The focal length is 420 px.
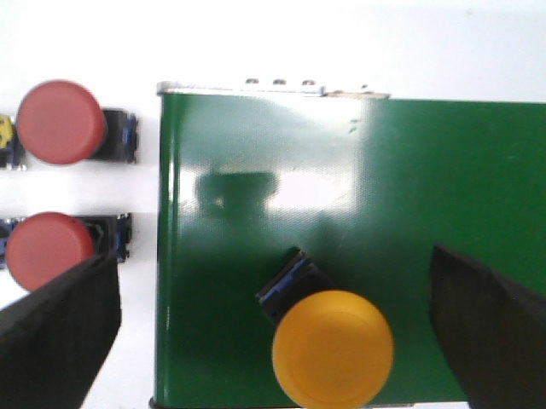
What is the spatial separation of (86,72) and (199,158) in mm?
117

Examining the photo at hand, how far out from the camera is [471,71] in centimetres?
27.6

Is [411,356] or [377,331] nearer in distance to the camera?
[377,331]

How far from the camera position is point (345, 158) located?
203mm

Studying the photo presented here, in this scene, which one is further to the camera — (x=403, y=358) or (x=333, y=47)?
(x=333, y=47)

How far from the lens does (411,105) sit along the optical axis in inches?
8.04

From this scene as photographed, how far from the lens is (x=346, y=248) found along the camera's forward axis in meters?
0.203

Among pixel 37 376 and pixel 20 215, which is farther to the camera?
pixel 20 215

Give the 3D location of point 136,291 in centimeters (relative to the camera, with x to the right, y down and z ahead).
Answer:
(-8.5, 6.6, 26.2)

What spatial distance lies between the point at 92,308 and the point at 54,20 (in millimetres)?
237

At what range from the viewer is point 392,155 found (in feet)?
0.671

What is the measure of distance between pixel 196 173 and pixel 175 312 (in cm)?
6.6

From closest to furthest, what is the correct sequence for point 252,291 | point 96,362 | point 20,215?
point 96,362, point 252,291, point 20,215

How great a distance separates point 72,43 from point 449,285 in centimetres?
25.8

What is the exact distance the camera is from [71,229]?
190mm

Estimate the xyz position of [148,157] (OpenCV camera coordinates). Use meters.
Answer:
(-0.079, -0.018, 0.263)

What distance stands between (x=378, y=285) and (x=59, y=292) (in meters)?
0.159

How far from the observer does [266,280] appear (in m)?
0.200

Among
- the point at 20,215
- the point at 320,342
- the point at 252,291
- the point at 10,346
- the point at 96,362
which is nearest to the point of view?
the point at 10,346

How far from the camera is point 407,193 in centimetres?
20.5

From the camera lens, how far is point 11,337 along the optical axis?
0.205ft

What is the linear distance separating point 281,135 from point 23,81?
0.172 meters

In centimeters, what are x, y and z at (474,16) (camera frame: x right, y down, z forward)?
(13.1, -11.0, 27.6)
